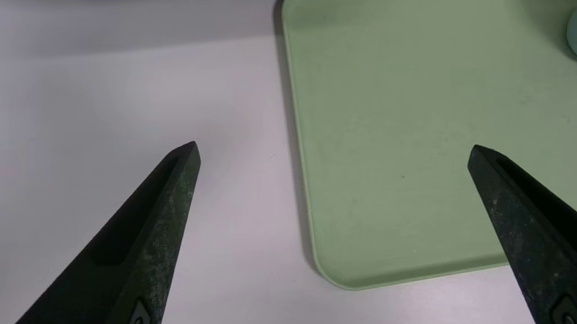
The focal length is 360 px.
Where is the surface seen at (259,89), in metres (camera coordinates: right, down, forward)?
(-0.025, -0.063, 0.319)

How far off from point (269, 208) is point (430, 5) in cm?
24.1

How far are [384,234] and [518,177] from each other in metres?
0.21

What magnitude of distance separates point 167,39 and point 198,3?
0.142 ft

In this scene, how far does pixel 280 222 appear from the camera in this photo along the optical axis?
1.001 ft

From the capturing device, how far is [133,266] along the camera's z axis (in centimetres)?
7.5

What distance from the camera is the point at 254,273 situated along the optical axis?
0.30 metres

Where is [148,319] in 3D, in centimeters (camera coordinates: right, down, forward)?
(-3.1, 3.5, 8.2)

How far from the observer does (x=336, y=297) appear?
0.982ft

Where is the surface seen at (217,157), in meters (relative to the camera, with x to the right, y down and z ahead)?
(-0.059, -0.003, 0.309)

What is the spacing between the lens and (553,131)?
0.32 meters

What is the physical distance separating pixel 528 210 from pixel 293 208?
22.8 cm

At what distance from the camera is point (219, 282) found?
0.30m

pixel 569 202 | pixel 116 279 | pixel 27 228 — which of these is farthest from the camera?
pixel 569 202

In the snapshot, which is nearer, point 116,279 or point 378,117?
point 116,279

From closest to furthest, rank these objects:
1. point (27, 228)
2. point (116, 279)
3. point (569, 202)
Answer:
point (116, 279)
point (27, 228)
point (569, 202)

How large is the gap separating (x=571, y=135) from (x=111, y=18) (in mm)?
429

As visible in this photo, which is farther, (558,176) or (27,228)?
(558,176)

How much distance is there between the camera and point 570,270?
73 millimetres

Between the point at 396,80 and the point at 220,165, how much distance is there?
0.17 m

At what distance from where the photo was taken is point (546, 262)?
0.08 metres

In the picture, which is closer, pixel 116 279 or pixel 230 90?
pixel 116 279

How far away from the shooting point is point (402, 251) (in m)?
0.30
